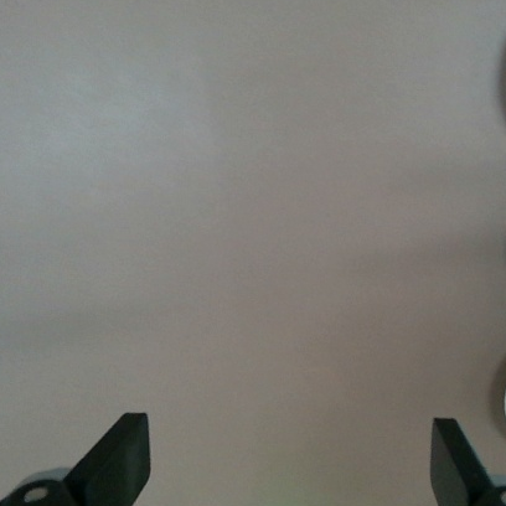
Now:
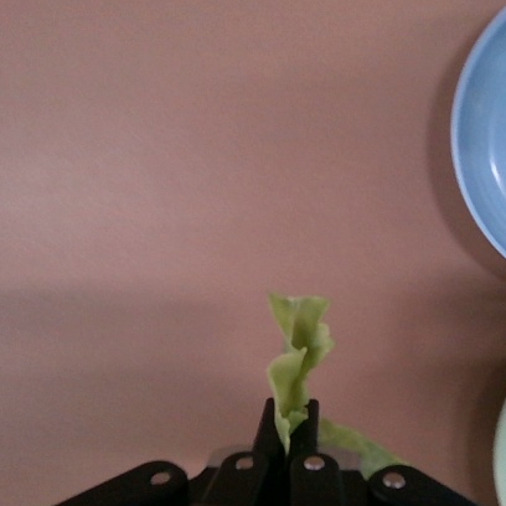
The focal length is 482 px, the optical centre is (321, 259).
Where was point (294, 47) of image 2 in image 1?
[417, 30]
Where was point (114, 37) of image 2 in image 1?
[310, 31]
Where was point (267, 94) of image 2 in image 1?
[402, 60]
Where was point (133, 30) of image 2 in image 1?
[321, 25]
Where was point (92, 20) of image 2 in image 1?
[295, 21]
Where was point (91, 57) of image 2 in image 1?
[296, 44]
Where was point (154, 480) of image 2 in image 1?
on the gripper
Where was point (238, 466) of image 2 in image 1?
on the gripper
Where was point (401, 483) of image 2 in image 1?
on the gripper
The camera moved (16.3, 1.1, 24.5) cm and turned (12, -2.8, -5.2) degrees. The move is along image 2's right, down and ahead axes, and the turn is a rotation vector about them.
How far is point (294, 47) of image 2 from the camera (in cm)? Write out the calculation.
In image 1: (417, 30)
Lens distortion: small
Without the rotation = (417, 30) rotated by (-12, 2.8, 5.2) degrees = (449, 152)
Disparity in x = 449 - 294 = 155 px
Pixels from centre = 449 - 321 = 128 px
Depth = (focal length * move right - pixels from centre * move ahead) / disparity = (482 * 16.3 - 128 * 24.5) / 155 = (7856.6 - 3136) / 155 = 4720.6 / 155 = 30.5 cm
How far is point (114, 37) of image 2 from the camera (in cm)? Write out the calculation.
In image 1: (310, 31)
Lens distortion: small
Without the rotation = (310, 31) rotated by (-12, 2.8, 5.2) degrees = (348, 146)
Disparity in x = 348 - 114 = 234 px
Pixels from centre = 348 - 321 = 27 px
Depth = (focal length * move right - pixels from centre * move ahead) / disparity = (482 * 16.3 - 27 * 24.5) / 234 = (7856.6 - 661.5) / 234 = 7195.1 / 234 = 30.7 cm
